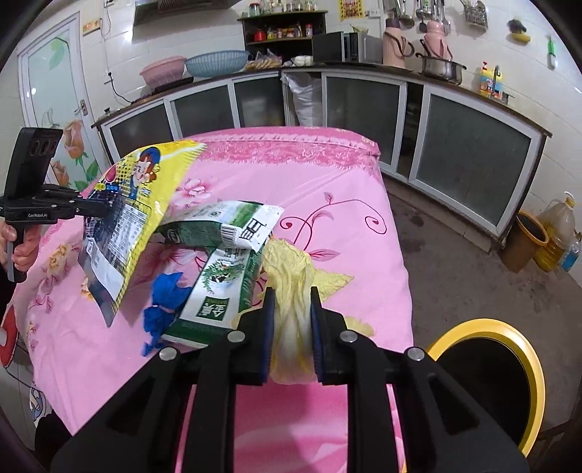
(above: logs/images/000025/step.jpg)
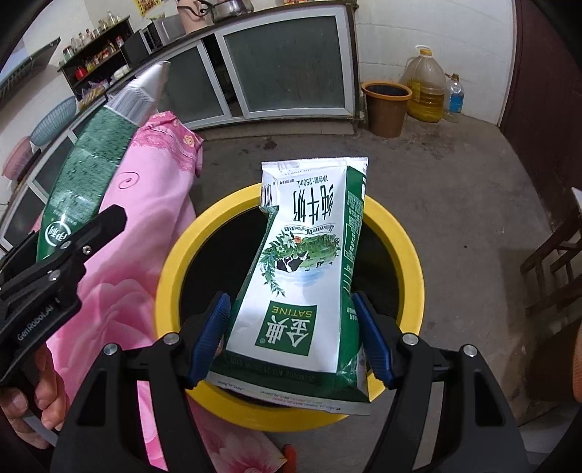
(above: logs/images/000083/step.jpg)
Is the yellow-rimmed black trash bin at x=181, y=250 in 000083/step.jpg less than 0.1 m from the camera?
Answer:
nope
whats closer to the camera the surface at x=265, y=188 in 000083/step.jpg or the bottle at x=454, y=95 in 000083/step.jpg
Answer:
surface at x=265, y=188 in 000083/step.jpg
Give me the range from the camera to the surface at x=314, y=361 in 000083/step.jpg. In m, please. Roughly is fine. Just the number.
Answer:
0.08
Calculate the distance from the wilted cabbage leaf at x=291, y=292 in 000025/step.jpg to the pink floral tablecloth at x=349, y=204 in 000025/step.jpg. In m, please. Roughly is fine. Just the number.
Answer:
0.23
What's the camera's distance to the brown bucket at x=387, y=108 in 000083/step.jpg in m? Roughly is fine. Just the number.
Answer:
0.89
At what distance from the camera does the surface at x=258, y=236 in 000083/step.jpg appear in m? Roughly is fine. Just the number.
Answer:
0.30
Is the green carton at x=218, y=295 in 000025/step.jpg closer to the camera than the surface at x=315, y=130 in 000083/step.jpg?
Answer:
yep
